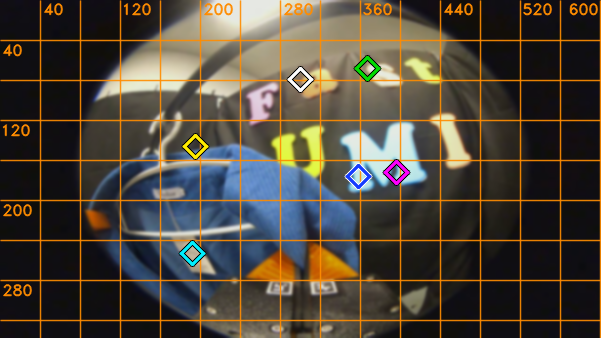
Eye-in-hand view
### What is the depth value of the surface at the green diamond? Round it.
24 inches.

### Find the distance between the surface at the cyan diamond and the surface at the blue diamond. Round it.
25 inches.

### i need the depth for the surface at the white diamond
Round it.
31 inches.

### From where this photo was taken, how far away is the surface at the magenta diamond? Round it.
21 inches.

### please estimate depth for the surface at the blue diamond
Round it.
25 inches.

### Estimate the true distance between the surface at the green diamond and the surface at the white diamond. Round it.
17 inches.

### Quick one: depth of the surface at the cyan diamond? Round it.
5 inches.

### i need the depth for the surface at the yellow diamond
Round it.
35 inches.

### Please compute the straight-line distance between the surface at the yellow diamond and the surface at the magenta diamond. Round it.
50 inches.

